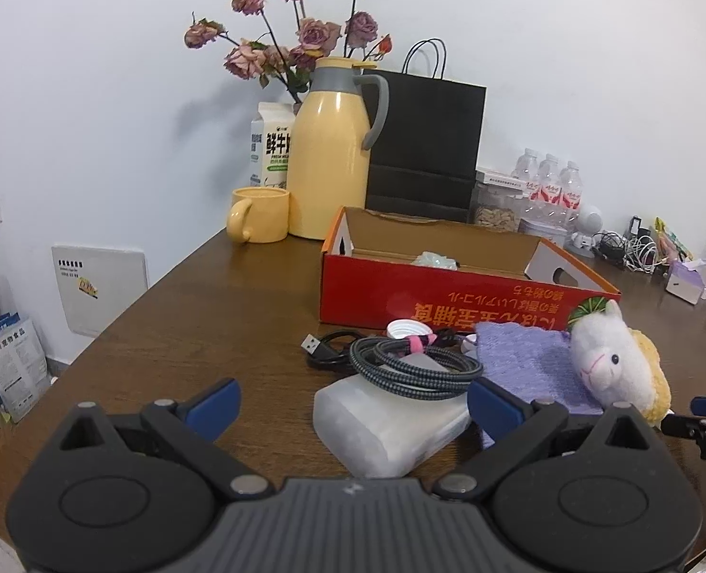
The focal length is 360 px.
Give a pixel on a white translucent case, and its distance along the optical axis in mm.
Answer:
(386, 423), 177 mm

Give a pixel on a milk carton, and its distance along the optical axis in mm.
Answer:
(270,147), 605 mm

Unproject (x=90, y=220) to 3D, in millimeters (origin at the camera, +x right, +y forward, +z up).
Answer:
(-789, 849, 202)

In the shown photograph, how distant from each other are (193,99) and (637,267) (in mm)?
1236

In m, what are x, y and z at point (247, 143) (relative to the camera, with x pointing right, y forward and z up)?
(-0.249, 0.773, 0.340)

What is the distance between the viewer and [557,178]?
752mm

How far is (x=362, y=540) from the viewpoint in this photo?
0.04 meters

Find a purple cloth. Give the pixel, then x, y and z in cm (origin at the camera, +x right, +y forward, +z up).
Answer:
(525,361), at (13.1, 24.4, -5.7)

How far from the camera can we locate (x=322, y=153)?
535 mm

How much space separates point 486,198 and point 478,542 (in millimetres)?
724

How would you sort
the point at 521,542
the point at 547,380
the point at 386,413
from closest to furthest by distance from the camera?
the point at 521,542 < the point at 386,413 < the point at 547,380

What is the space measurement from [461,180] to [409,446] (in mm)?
619

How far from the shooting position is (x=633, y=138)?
698mm

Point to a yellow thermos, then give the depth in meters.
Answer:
(331,151), 0.534 meters

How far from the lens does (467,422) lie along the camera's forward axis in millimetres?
202

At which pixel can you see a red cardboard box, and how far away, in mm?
[453,294], 319 mm

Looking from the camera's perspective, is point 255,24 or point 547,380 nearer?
point 547,380

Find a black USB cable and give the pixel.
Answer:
[322,349]

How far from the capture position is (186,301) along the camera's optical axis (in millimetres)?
357

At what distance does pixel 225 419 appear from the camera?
4.76 inches

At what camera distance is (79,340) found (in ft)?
3.33

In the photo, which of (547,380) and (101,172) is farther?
(101,172)

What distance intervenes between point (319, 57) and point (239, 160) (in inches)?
13.91
